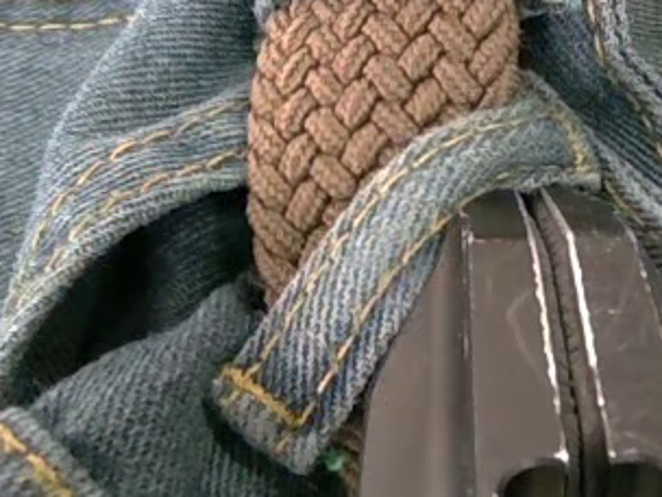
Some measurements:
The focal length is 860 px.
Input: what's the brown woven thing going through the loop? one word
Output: belt
Input: Give me the depth of the point at 7,476. I need it in centimetres. Digits only.
Output: 7.5
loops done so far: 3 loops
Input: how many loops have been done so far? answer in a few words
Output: 3 loops
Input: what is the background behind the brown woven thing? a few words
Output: blue denim jeans
Input: Who's closer to the camera, the point at 29,44 or the point at 244,138?
Output: point at 244,138
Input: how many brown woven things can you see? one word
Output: one
Input: Does the point at 297,301 fall at a range of less than 4cm from the camera? Answer yes or no.
Output: no
Input: Estimate the distance between the camera and the belt at 401,9. I need it in centimetres. Digits only.
Output: 8.9
